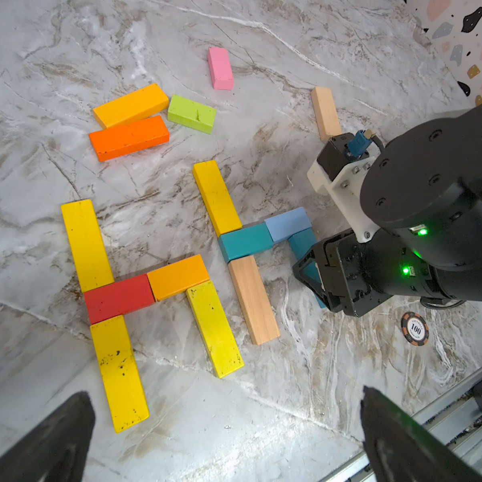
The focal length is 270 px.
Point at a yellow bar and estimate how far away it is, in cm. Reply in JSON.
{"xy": [202, 295], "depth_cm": 28.4}
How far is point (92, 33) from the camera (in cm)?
37.4
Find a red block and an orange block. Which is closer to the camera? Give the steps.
Red block: at (119, 298), depth ≈ 26.2 cm
Orange block: at (116, 141), depth ≈ 31.5 cm
Compare the depths: 26.2 < 31.5
Closer to the camera: red block
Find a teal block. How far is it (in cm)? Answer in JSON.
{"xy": [245, 242], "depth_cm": 31.5}
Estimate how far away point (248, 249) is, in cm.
31.3
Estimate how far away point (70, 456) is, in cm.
8.2
